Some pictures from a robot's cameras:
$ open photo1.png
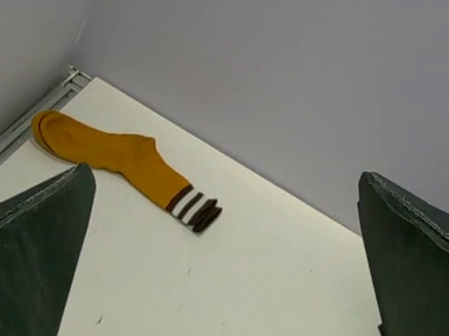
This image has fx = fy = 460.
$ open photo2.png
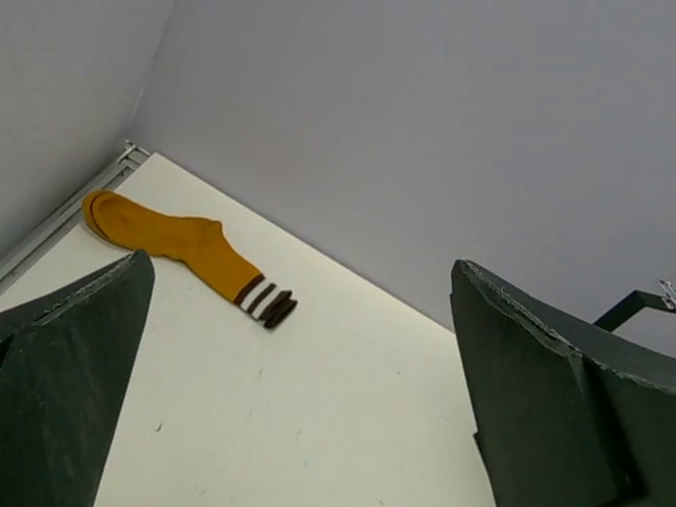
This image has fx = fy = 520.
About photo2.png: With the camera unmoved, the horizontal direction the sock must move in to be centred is right.
